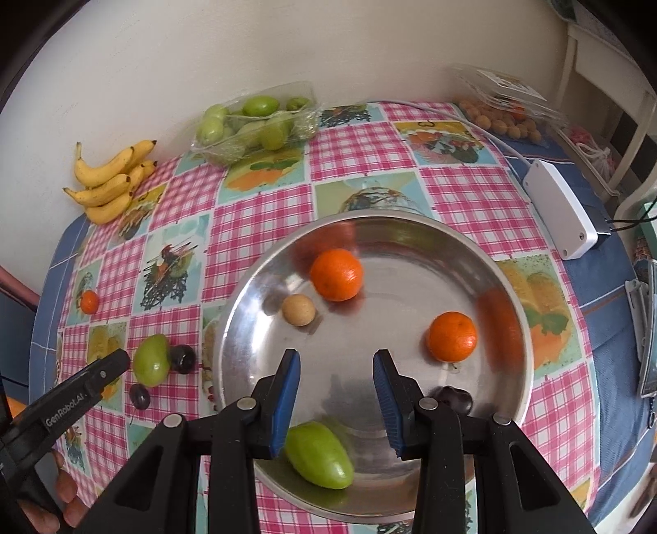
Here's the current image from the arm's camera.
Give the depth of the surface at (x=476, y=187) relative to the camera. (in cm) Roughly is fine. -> The camera sees the surface at (x=476, y=187) at a depth of 24 cm.
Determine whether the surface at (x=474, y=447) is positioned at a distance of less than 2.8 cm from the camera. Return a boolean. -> False
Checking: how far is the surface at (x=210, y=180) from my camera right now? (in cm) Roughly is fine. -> Looking through the camera, the surface at (x=210, y=180) is about 31 cm away.
